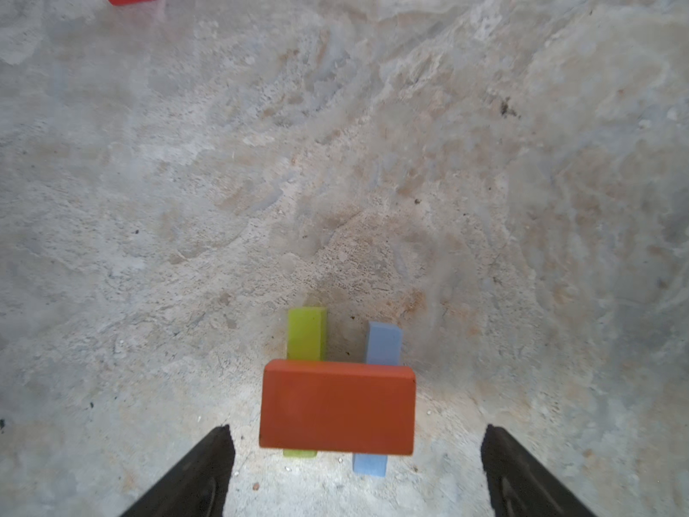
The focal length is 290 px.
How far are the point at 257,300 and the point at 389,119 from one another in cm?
12.1

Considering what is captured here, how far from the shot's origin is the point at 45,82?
183 millimetres

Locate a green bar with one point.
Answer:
(307, 333)

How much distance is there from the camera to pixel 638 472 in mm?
139

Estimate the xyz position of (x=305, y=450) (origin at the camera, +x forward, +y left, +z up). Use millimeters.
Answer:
(106, 15, -68)

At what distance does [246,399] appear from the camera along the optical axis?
0.508ft

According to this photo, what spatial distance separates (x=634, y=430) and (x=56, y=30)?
38.6 centimetres

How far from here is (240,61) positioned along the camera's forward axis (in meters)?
0.178

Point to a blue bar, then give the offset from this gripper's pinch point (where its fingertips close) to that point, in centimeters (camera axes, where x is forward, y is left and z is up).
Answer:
(384, 343), offset (3.5, -1.5, 2.1)

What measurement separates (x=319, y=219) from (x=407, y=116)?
0.244ft

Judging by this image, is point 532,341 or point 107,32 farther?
point 107,32

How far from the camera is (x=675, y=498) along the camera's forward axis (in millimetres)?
137

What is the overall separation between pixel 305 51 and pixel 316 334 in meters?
0.152

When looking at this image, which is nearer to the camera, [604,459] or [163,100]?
[604,459]

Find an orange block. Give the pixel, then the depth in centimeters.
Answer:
[338, 405], 10.7 centimeters

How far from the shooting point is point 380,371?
11.1 cm

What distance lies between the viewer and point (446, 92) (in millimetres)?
169

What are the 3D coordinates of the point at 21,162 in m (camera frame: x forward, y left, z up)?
(0.178, 0.184, 0.052)

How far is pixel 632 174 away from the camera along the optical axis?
15.8 cm
